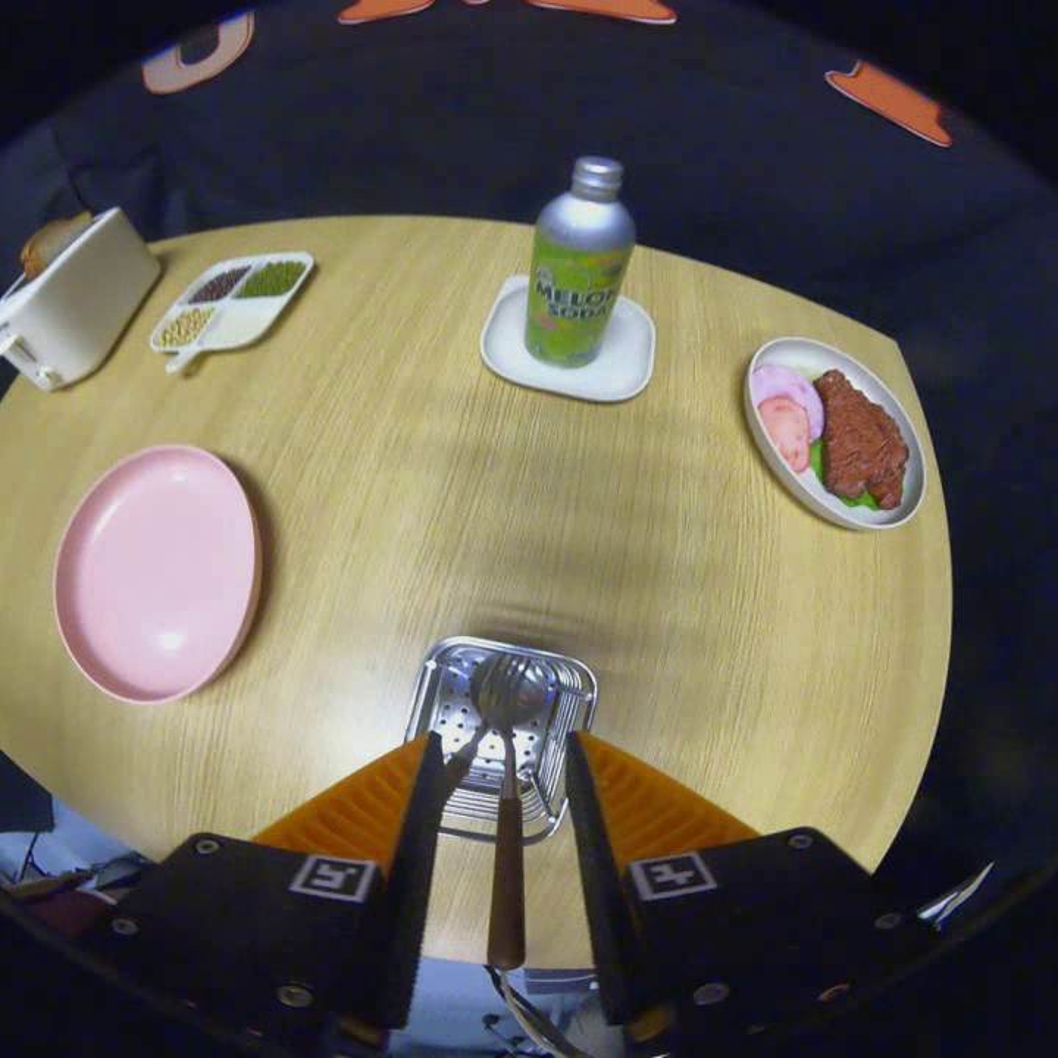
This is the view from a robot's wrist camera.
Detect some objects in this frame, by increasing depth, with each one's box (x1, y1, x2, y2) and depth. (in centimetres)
1. green soda bottle: [525, 156, 635, 367]; 21.3 cm
2. pink plate: [54, 445, 260, 704]; 28.9 cm
3. brown fried meat: [813, 369, 908, 510]; 30.5 cm
4. white divided plate: [148, 251, 314, 373]; 34.9 cm
5. white divided plate: [744, 337, 926, 530]; 35.0 cm
6. white divided plate: [481, 276, 655, 403]; 35.2 cm

